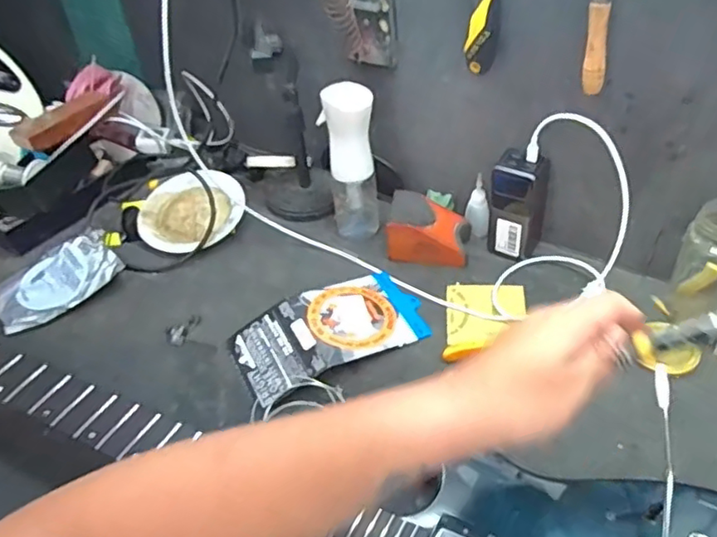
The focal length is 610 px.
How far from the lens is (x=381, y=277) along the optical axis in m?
0.73

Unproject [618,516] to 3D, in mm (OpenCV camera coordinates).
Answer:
(200, 191, 443)

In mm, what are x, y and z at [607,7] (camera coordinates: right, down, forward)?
(223, -234, 535)

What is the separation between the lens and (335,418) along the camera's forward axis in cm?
36.9

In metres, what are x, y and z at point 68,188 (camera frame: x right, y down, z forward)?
(-0.390, -0.107, 0.877)

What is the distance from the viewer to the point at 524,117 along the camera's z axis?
2.172 ft

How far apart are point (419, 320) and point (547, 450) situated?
0.20 m

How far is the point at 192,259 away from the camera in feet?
2.59

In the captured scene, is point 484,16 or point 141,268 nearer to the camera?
point 484,16

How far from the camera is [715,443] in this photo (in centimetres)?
51.7

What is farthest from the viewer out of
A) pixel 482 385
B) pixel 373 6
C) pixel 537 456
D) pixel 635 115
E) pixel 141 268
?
pixel 141 268

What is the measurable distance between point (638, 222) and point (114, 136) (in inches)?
30.09

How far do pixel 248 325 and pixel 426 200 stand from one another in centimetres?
26.0

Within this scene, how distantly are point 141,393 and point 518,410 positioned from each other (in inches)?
17.01

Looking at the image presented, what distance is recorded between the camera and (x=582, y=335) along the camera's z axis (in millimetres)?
364

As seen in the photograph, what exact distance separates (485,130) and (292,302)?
0.30m

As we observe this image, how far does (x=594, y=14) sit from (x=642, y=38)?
55 mm

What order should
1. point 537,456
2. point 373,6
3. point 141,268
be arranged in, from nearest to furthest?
1. point 537,456
2. point 373,6
3. point 141,268

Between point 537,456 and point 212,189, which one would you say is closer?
point 537,456

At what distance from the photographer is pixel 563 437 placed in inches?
21.40

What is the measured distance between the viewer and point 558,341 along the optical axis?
1.188 ft

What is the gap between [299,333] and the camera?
0.65m

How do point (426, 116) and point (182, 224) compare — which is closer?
point (426, 116)
